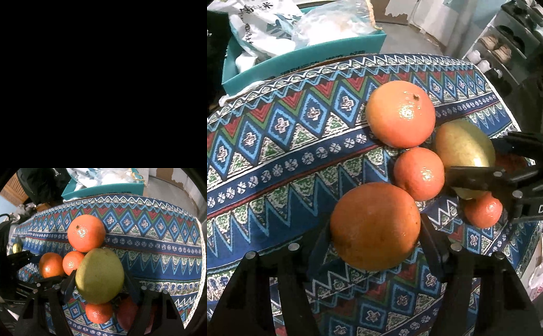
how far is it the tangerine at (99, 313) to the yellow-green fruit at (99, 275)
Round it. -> 6 centimetres
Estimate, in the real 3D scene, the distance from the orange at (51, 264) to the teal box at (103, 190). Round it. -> 29 centimetres
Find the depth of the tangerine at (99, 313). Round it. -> 9 centimetres
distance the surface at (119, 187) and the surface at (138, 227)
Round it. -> 20 centimetres
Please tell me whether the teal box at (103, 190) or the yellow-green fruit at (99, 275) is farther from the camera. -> The teal box
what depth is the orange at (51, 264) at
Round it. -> 12 centimetres
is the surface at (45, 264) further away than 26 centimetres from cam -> Nope
